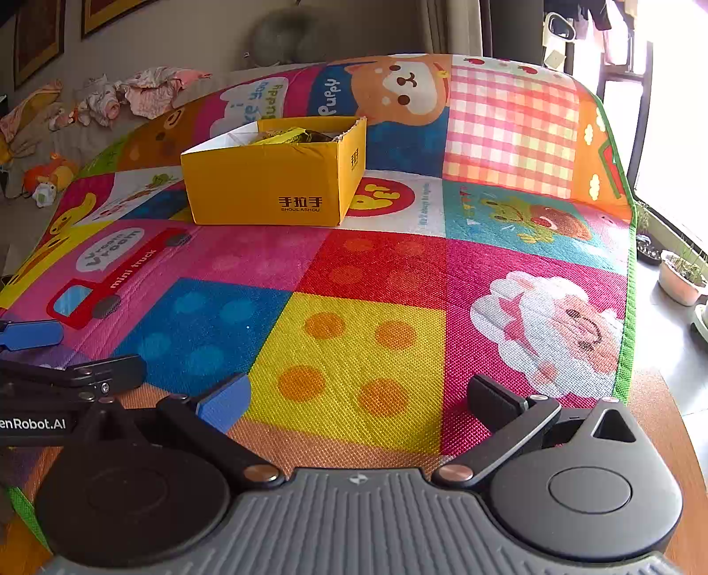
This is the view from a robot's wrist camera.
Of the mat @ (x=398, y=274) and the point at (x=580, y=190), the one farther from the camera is the point at (x=580, y=190).
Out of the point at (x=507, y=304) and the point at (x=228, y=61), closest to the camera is the point at (x=507, y=304).
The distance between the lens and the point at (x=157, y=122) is 47.1 cm.
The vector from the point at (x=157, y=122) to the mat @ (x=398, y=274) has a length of 56.7 cm.
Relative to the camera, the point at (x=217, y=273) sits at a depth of 23.5 cm.
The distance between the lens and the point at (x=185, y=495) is 4.5 cm.
